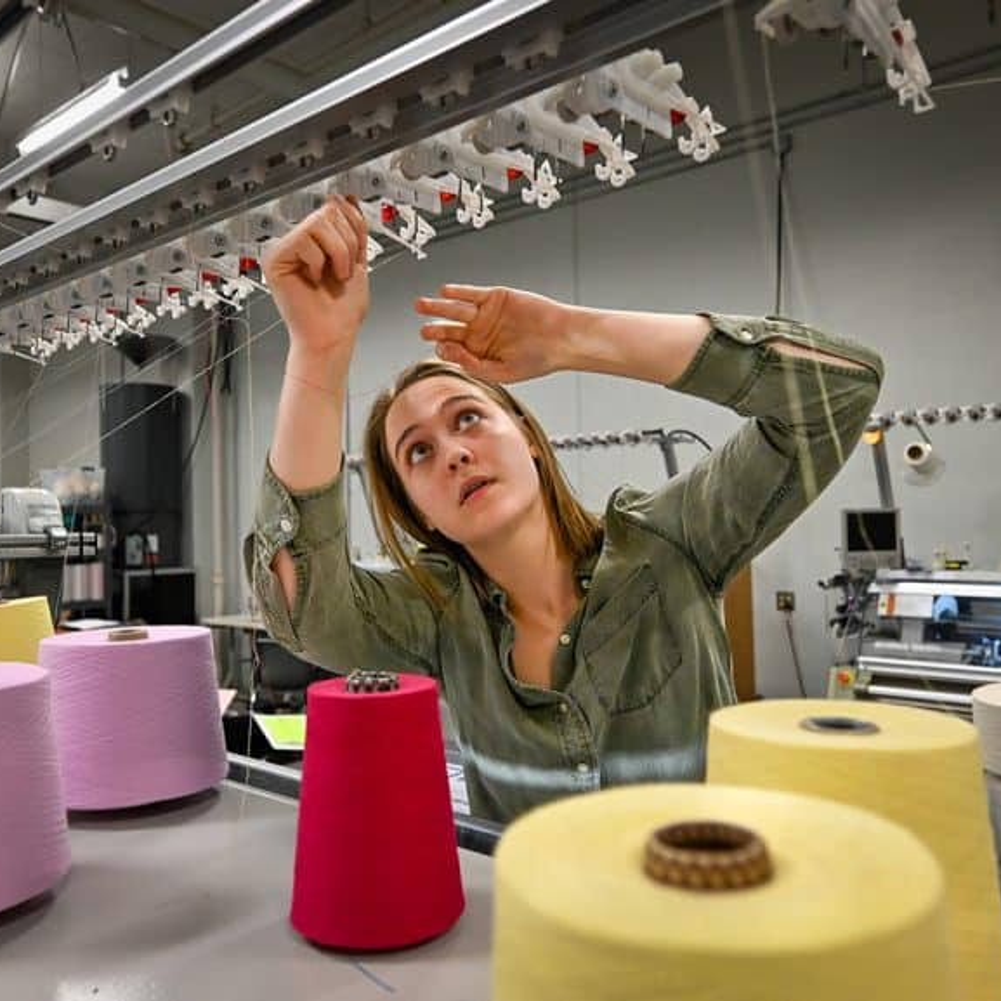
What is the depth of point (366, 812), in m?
0.66
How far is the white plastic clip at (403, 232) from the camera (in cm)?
118.0
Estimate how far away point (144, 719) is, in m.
1.00
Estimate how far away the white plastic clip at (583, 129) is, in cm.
94.8
